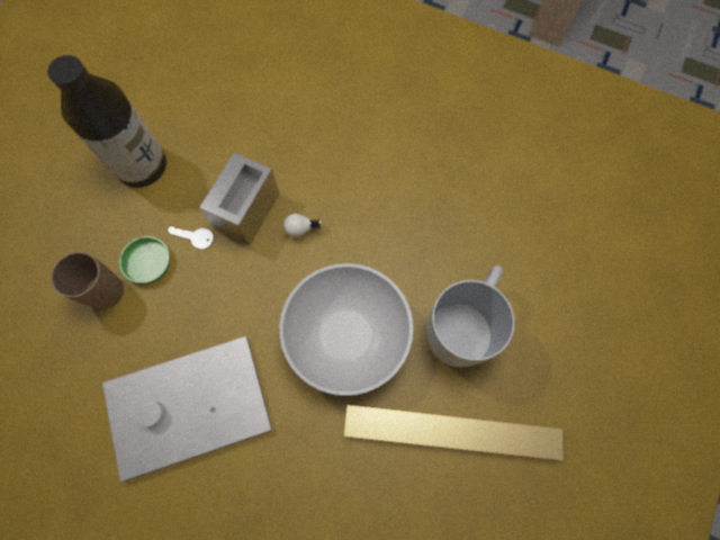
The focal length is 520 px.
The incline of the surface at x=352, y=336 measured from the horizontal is 0°.
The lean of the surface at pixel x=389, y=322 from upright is 43°.
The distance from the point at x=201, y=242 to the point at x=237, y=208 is 2.4 inches.
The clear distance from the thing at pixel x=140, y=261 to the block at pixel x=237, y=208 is 2.1 inches.
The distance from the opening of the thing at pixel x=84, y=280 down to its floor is 2.3 inches.
